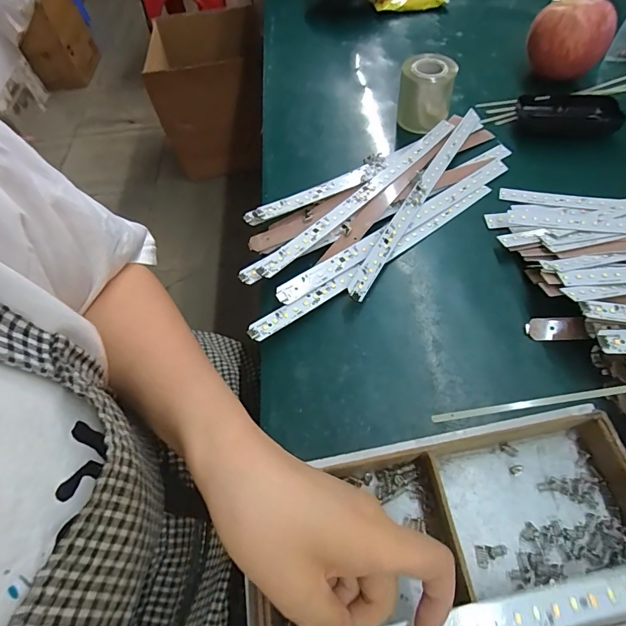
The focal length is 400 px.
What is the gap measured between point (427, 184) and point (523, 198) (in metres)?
0.099

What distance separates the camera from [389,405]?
30.4 centimetres

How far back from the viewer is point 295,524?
189mm

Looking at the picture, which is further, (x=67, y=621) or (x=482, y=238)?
(x=482, y=238)

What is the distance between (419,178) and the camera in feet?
1.309

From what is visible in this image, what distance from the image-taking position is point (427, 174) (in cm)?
40.2

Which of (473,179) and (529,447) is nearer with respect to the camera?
(529,447)

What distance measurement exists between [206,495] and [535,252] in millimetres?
323

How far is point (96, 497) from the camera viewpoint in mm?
176

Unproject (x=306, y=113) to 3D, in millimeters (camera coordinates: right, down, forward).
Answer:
(-7, -251, 489)

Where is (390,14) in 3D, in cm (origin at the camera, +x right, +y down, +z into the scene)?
(12.4, -47.3, 59.9)

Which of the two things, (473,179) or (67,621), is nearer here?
(67,621)

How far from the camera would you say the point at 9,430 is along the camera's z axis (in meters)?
0.168

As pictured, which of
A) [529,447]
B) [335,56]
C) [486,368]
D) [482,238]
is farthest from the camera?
[335,56]

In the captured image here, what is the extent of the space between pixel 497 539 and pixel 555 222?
0.265 m

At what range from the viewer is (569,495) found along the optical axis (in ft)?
0.852

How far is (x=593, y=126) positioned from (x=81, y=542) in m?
0.579

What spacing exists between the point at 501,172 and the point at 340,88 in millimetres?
246

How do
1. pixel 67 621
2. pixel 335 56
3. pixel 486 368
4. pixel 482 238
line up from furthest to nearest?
pixel 335 56
pixel 482 238
pixel 486 368
pixel 67 621

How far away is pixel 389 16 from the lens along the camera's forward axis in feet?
1.967

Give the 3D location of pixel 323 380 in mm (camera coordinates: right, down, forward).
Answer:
(9, 52, 320)

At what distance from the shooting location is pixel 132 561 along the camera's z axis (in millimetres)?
198

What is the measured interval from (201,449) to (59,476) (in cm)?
5.9
